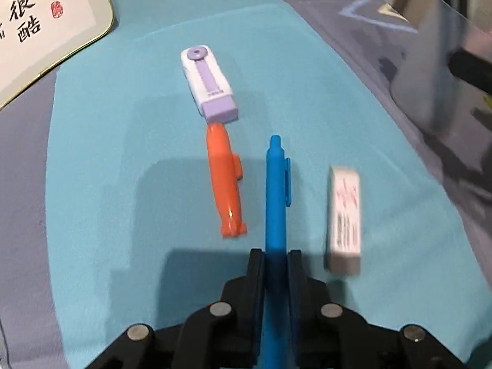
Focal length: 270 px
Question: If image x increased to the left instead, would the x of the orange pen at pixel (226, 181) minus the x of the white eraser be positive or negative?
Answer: positive

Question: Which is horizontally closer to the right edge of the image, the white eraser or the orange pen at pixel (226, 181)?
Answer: the white eraser

